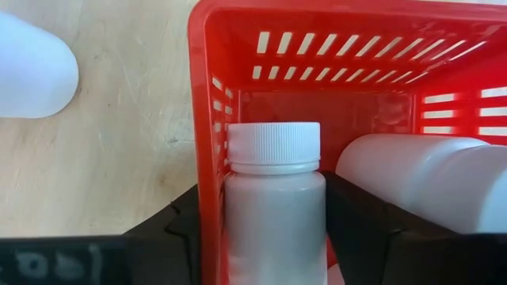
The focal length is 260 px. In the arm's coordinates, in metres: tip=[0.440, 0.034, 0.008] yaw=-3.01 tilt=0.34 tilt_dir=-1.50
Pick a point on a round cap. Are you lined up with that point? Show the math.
Round cap: at (266, 143)
Going straight down, the gripper lands at: (277, 183)
Error right in the picture ≈ -0.007 m
Error up in the picture ≈ 0.018 m
Picture right, in the arm's axes = (cos(yaw), sin(yaw)) = (cos(-3.01), sin(-3.01)) = (-0.991, -0.131)
Picture up, in the arm's axes = (-sin(yaw), cos(yaw)) = (0.131, -0.991)
Move = error right * picture right + error up * picture up = -0.007 * (-0.991, -0.131) + 0.018 * (0.131, -0.991) = (0.009, -0.017) m
Goal = tip + move = (0.440, 0.034) + (0.009, -0.017) = (0.449, 0.017) m
Distance to move = sqrt(0.009^2 + (-0.017)^2) = 0.019 m
Lined up (within 0.02 m)? 0.019 < 0.02, so yes
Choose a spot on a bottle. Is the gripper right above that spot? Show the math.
Bottle: at (275, 184)
Going straight down, the gripper lands at: (277, 183)
Error right in the picture ≈ -0.004 m
Error up in the picture ≈ 0.005 m
Picture right, in the arm's axes = (cos(yaw), sin(yaw)) = (cos(-3.01), sin(-3.01)) = (-0.991, -0.131)
Picture up, in the arm's axes = (-sin(yaw), cos(yaw)) = (0.131, -0.991)
Move = error right * picture right + error up * picture up = -0.004 * (-0.991, -0.131) + 0.005 * (0.131, -0.991) = (0.005, -0.004) m
Goal = tip + move = (0.440, 0.034) + (0.005, -0.004) = (0.445, 0.030) m
Distance to move = sqrt(0.005^2 + (-0.004)^2) = 0.006 m
Lined up (within 0.02 m)? 0.006 < 0.02, so yes
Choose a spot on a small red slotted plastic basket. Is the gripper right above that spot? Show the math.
Small red slotted plastic basket: at (365, 66)
Going straight down, the gripper lands at: (277, 183)
Error right in the picture ≈ 0.032 m
Error up in the picture ≈ 0.047 m
Picture right, in the arm's axes = (cos(yaw), sin(yaw)) = (cos(-3.01), sin(-3.01)) = (-0.991, -0.131)
Picture up, in the arm's axes = (-sin(yaw), cos(yaw)) = (0.131, -0.991)
Move = error right * picture right + error up * picture up = 0.032 * (-0.991, -0.131) + 0.047 * (0.131, -0.991) = (-0.026, -0.051) m
Goal = tip + move = (0.440, 0.034) + (-0.026, -0.051) = (0.414, -0.017) m
Distance to move = sqrt((-0.026)^2 + (-0.051)^2) = 0.057 m
Lined up (within 0.02 m)? 0.057 >= 0.02, so no
